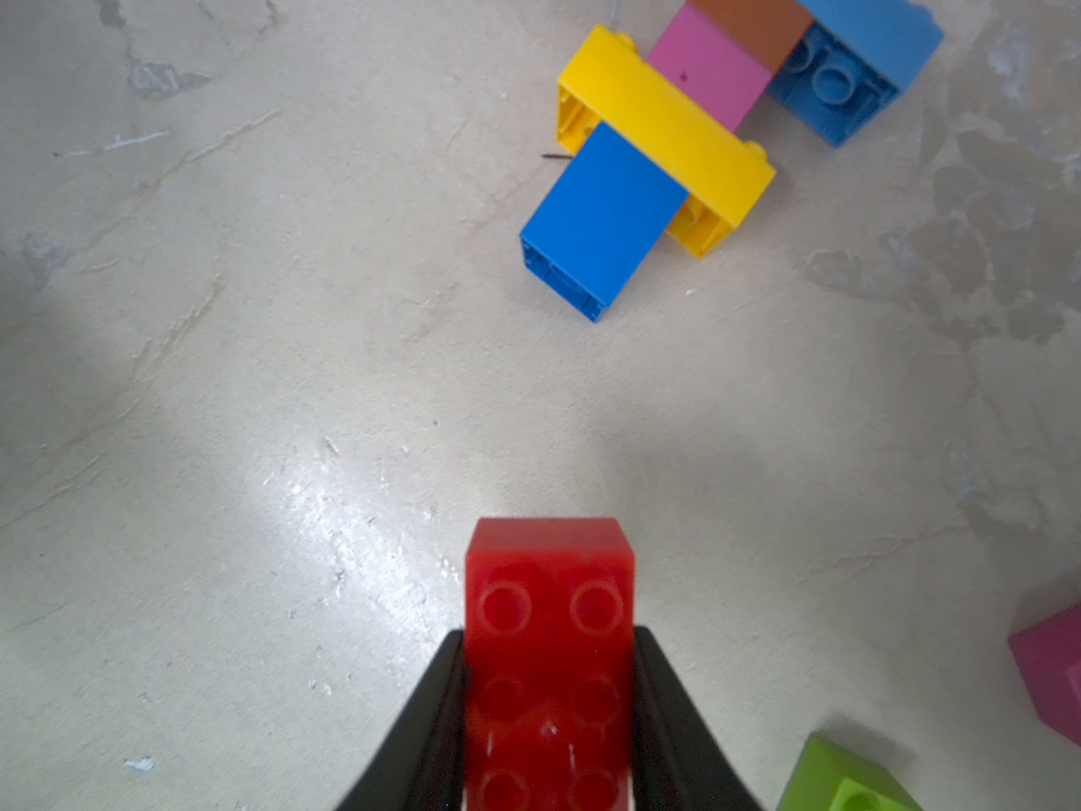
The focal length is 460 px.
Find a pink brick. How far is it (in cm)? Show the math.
Pixel: (708, 65)
Endpoints: (666, 30), (753, 104)
Size in pixels = √((753 - 666)² + (104 - 30)²) = 114 px
Actual size ≈ 3.1 cm
Distance from the camera = focal length × actual size / size in pixels = 460 × 3.1 / 114 = 12.5 cm
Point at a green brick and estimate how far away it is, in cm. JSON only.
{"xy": [838, 781], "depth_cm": 14.5}
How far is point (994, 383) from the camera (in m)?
0.161
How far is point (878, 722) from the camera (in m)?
0.163
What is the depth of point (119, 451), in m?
0.158
